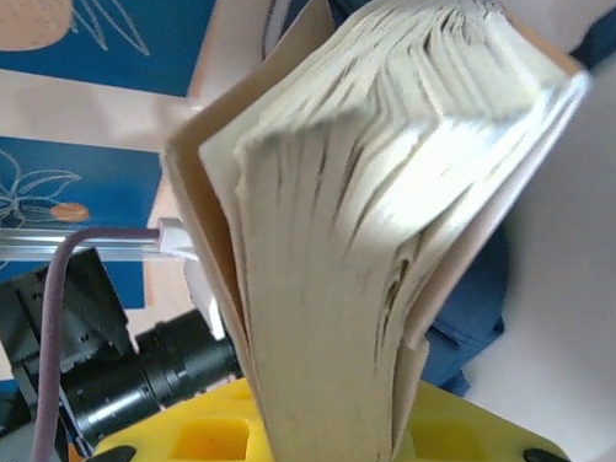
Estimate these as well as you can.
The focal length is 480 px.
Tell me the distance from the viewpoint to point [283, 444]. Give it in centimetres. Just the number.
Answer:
6.4
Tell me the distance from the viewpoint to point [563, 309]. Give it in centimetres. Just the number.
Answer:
28.5
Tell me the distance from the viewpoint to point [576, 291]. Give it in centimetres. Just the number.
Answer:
27.8
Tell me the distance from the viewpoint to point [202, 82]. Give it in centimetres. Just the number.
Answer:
64.0
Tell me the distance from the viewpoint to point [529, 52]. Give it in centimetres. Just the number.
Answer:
5.6
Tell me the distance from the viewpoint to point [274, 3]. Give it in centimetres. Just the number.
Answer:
54.1
